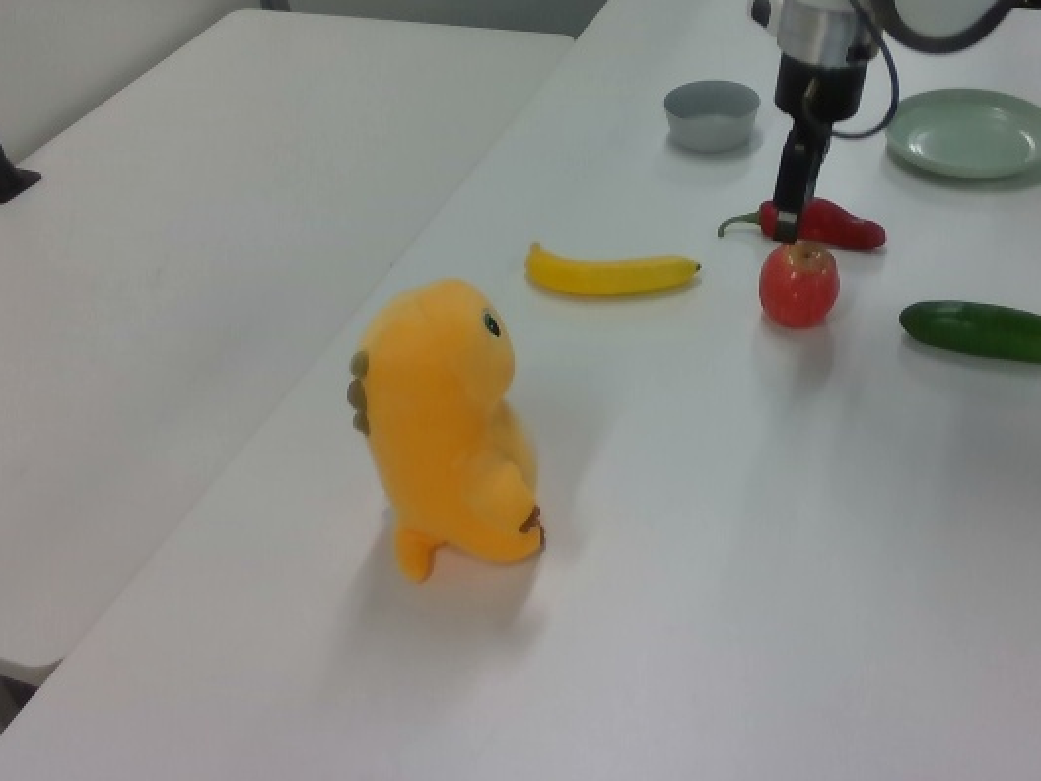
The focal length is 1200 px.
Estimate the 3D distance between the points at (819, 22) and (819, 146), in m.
0.12
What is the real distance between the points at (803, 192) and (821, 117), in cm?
6.6
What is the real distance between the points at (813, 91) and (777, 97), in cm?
4.0
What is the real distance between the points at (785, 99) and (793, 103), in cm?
0.9
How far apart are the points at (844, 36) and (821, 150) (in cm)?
11.4
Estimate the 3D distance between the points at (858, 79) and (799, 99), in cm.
5.2
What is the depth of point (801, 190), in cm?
104.1
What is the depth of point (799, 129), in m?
1.05
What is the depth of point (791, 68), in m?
1.03
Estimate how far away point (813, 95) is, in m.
1.03
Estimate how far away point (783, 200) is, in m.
1.05
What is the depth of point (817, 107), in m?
1.03
